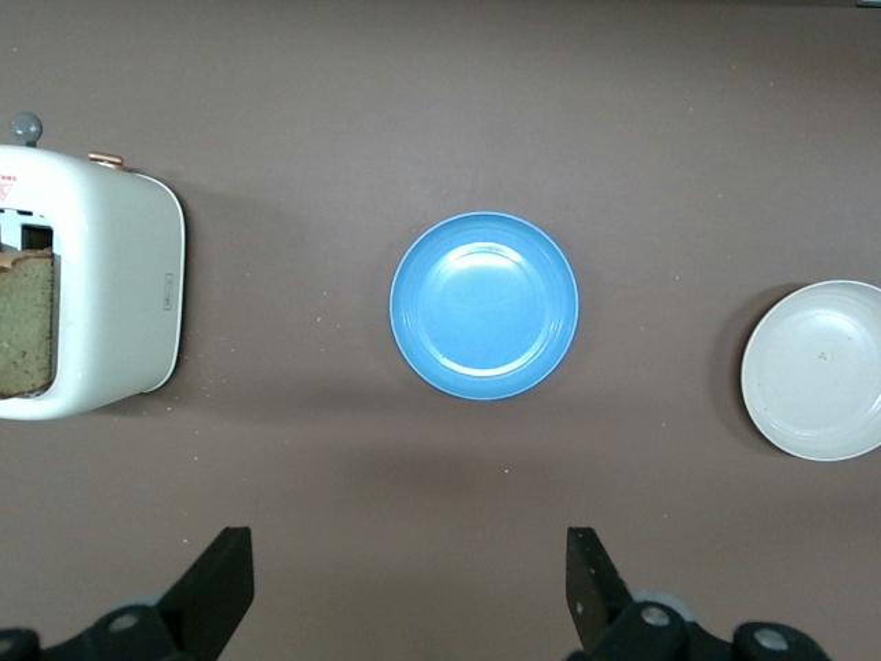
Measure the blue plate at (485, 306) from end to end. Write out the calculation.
Actual size ≈ 19.9 cm
Edge pixels: (483, 212), (483, 400)
Size in the image = 400 − 212 = 188 px
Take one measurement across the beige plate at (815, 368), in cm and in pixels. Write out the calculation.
Actual size ≈ 19.2 cm
Edge pixels: (810, 285), (810, 459)
Size in the image = 459 − 285 = 174 px
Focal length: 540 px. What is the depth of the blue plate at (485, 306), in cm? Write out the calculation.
Distance = focal length × actual size / size in the image = 540 × 19.9 / 188 = 57.2 cm
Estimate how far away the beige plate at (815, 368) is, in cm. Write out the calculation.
Distance = focal length × actual size / size in the image = 540 × 19.2 / 174 = 59.6 cm
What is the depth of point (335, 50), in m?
0.557
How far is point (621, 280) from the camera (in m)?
0.585
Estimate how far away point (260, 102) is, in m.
0.563
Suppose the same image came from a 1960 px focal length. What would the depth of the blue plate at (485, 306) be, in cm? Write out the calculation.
Distance = focal length × actual size / size in the image = 1960 × 19.9 / 188 = 207.5 cm
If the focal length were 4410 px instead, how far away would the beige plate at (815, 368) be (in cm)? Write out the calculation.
Distance = focal length × actual size / size in the image = 4410 × 19.2 / 174 = 486.6 cm
